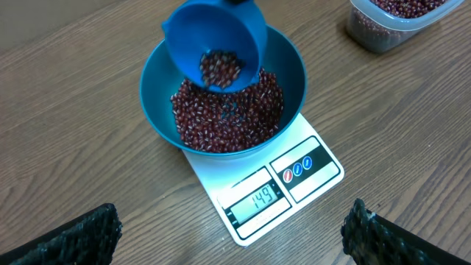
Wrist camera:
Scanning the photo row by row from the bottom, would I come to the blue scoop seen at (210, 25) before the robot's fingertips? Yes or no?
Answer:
No.
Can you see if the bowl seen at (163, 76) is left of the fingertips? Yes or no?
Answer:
Yes.
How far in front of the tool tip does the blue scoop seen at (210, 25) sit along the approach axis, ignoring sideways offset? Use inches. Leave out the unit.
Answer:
5.9
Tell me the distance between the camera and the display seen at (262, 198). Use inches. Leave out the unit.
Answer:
10.7
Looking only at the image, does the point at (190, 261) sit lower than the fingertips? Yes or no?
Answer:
Yes.
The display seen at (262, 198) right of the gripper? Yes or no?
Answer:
Yes.
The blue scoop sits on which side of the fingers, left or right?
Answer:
left
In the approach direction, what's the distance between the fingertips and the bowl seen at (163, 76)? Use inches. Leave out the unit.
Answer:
8.0
